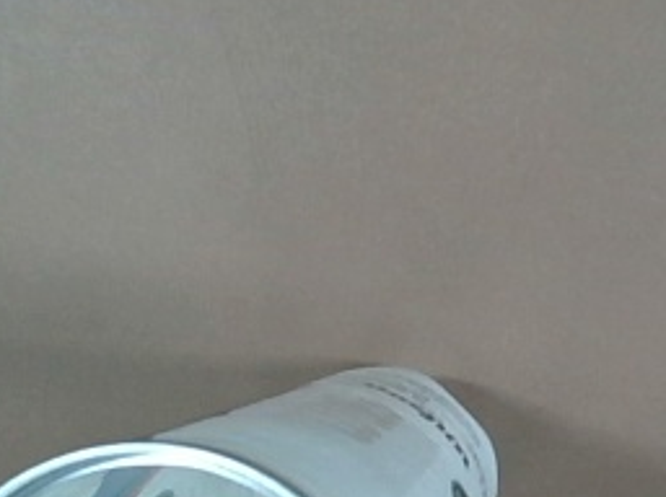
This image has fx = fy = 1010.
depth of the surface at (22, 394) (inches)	14.7
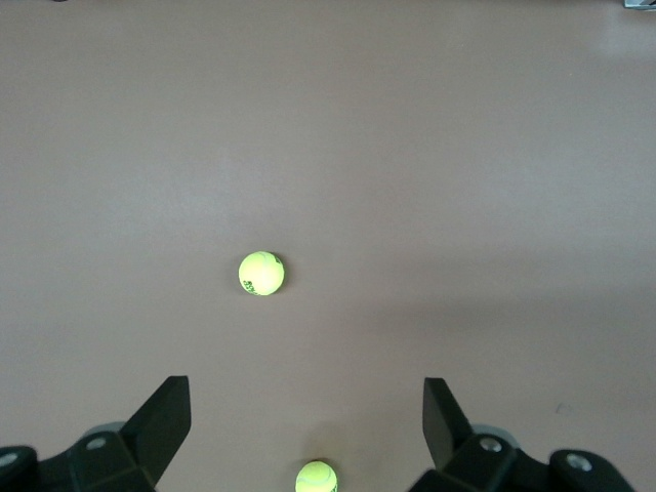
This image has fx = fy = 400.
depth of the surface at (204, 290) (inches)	25.5
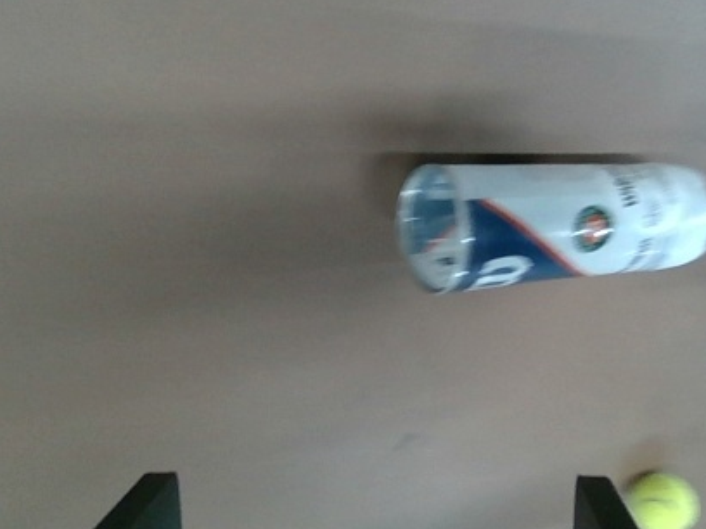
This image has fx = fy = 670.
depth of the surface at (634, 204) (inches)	16.0
